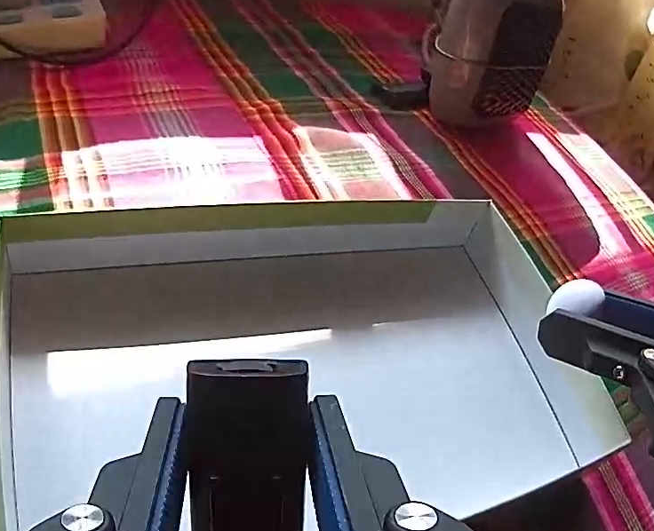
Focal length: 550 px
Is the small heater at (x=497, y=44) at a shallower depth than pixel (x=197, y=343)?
no

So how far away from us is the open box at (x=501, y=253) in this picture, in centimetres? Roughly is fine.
28

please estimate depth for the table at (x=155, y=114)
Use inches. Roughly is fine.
13

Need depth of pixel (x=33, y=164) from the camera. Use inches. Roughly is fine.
10

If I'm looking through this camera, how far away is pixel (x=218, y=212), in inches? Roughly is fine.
9

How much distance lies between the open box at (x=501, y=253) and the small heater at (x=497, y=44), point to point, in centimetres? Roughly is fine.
17

